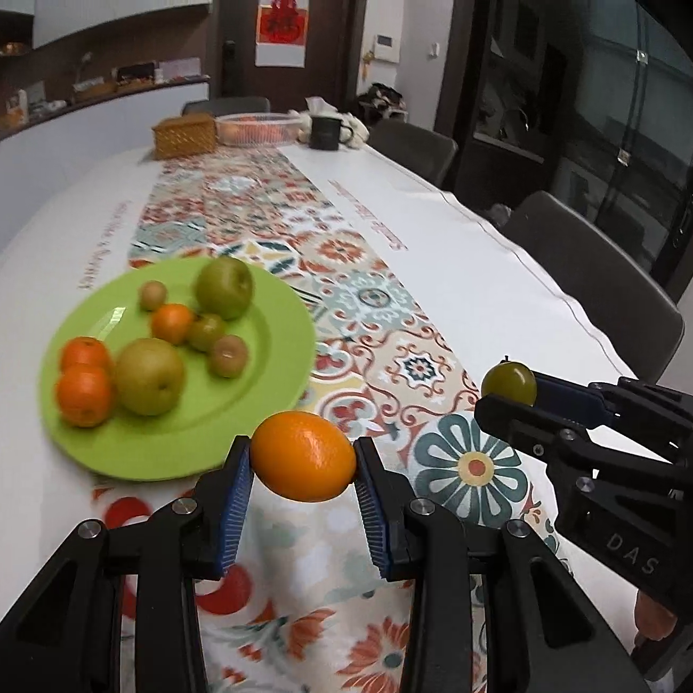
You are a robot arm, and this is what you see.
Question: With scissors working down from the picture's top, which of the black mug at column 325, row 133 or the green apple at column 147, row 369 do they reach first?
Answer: the black mug

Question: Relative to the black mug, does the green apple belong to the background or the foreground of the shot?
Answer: the foreground

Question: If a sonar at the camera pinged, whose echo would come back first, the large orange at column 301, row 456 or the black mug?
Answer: the large orange

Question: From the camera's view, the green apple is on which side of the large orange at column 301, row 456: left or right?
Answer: left

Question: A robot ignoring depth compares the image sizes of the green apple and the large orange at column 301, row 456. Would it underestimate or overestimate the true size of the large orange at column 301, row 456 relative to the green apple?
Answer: overestimate

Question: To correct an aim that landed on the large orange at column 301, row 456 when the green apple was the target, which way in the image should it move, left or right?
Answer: left

